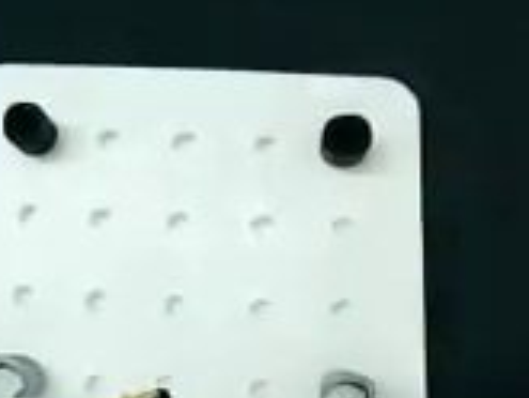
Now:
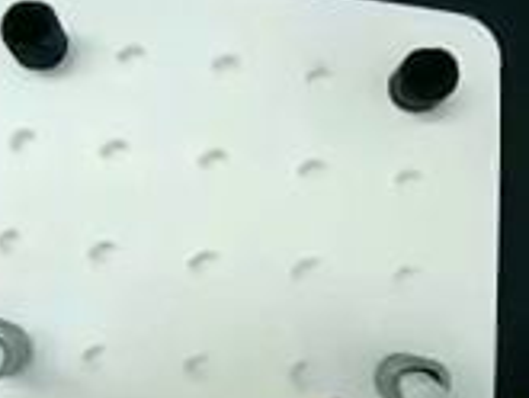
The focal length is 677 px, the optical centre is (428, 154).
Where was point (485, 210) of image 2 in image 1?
[411, 247]
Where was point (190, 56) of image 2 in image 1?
[156, 135]
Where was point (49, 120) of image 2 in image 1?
[47, 196]
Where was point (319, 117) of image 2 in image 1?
[265, 178]
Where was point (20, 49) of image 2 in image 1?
[19, 140]
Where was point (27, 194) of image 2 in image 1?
[34, 255]
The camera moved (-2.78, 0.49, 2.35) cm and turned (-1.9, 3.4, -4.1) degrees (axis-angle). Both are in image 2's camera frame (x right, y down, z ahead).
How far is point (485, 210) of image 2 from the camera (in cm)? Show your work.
In image 1: (411, 247)
Lens distortion: small
With the camera's turn undone = (411, 247) rotated by (1.9, -3.4, 4.1) degrees = (365, 222)
Disparity in x = 365 - 485 = -120 px
Pixels from centre = 365 - 428 = -63 px
Depth = (focal length * move right - pixels from centre * move ahead) / disparity = (677 * (-2.78) - (-63) * 2.35) / (-120) = (-1882.06 - (-148.05)) / (-120) = -1734.01 / (-120) = 14.5 cm
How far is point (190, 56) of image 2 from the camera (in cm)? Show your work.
In image 1: (156, 135)
Lens distortion: too large to triangulate
Depth ≈ 13.1 cm
